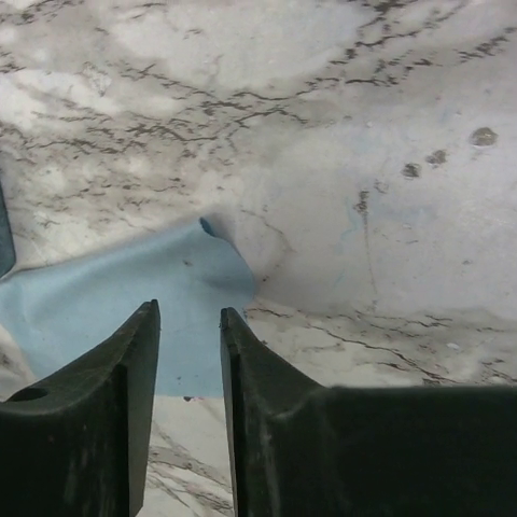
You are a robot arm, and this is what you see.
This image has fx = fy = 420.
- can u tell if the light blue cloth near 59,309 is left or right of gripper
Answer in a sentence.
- In the photo, the light blue cloth near 59,309 is found to the left of the gripper.
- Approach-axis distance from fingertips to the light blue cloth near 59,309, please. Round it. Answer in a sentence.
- Projected onto the approach axis, the distance from the fingertips to the light blue cloth near 59,309 comes to 4 cm.
